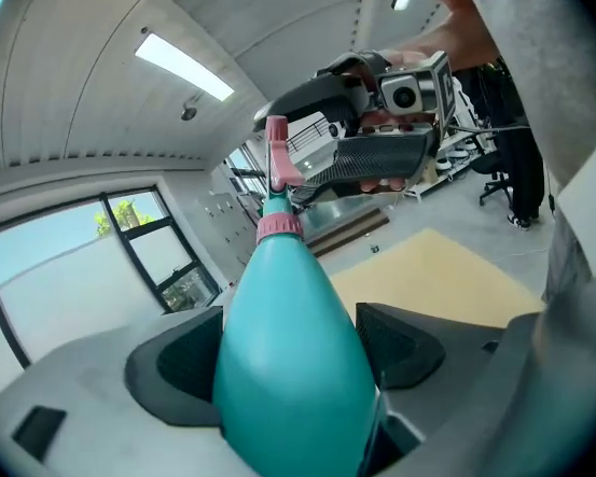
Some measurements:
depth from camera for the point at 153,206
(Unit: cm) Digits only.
203.9

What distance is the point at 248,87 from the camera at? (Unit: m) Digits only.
1.573

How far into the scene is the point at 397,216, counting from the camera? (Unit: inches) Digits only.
92.0

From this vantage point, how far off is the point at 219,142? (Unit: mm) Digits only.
2689

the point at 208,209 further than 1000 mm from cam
Yes.

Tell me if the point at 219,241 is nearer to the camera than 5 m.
Yes.

